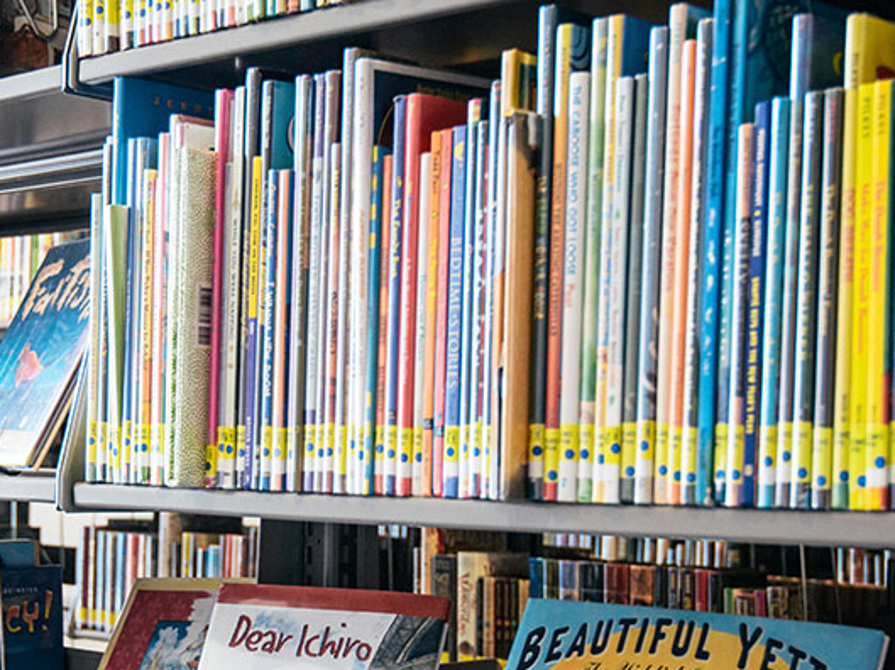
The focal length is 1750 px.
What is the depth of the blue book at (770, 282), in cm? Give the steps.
Edges: (775, 104), (767, 508)
True span: about 21.8 cm
Span in the image = sqrt((775 - 767)^2 + (508 - 104)^2) = 404 px
Distance = focal length * true span / span in the image = 1750 * 21.8 / 404 = 94.4 cm
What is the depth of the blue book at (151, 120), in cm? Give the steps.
Edges: (126, 76), (126, 203)
True span: about 9.9 cm
Span in the image = 203 - 76 = 127 px
Distance = focal length * true span / span in the image = 1750 * 9.9 / 127 = 136.4 cm
